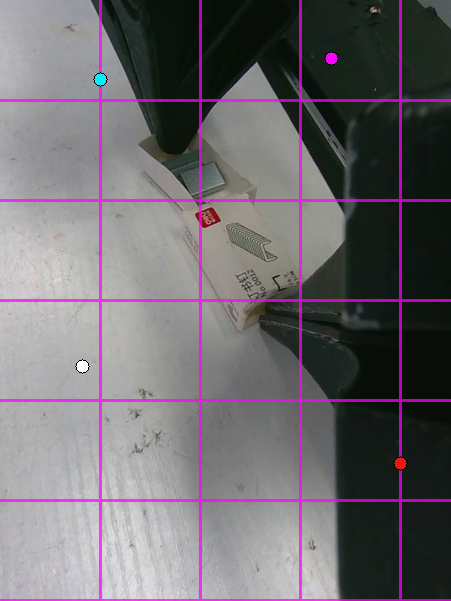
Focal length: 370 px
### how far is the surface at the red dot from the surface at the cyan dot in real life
24.0 cm

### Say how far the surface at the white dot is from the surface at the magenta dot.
24.7 cm

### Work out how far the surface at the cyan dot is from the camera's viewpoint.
20.6 cm

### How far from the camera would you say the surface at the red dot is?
3.0 cm

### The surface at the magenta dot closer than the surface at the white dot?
no

